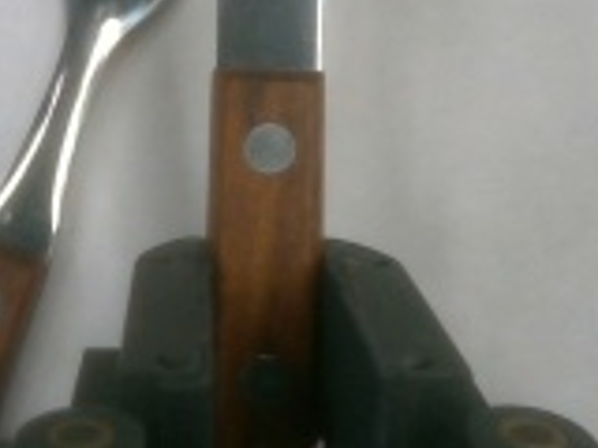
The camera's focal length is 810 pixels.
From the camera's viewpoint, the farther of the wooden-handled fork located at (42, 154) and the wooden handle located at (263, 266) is the wooden-handled fork.
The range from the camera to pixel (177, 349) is 7.2 cm.
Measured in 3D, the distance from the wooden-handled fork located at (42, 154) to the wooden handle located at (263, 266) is 6.9 cm.
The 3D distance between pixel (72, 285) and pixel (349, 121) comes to 5.7 cm.
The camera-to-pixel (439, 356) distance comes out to 7.4 cm.
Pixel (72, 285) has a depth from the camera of 13.7 cm.
